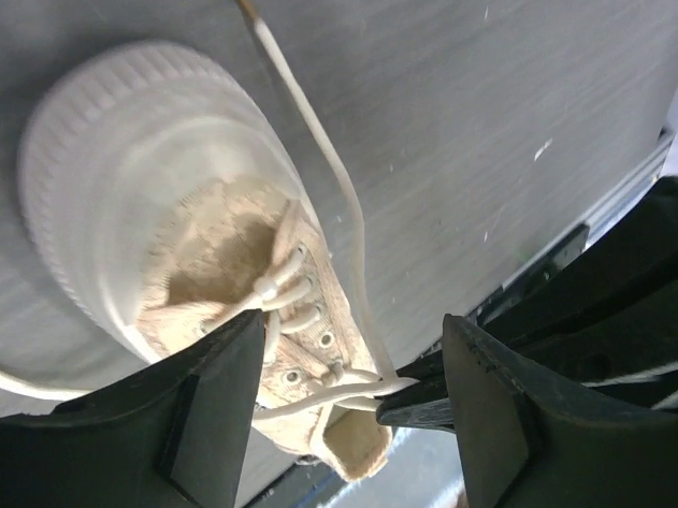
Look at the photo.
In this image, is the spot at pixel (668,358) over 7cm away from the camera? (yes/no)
yes
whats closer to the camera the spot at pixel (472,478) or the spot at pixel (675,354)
the spot at pixel (472,478)
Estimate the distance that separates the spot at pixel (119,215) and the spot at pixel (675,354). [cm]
16.1cm
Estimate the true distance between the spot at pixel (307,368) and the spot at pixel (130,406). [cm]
14.5cm
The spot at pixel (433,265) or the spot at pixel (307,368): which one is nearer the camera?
the spot at pixel (307,368)
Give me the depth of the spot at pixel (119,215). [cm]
13.9cm
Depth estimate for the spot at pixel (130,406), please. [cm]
6.9cm
